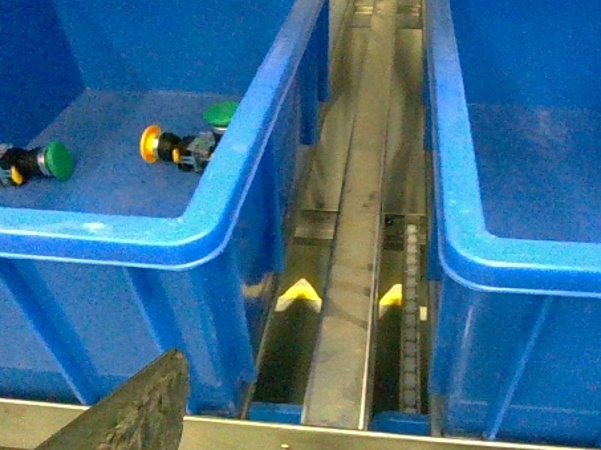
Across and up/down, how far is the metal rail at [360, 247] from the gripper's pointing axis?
Left by 0.1 centimetres, down by 13.0 centimetres
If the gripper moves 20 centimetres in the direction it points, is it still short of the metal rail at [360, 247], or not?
Yes
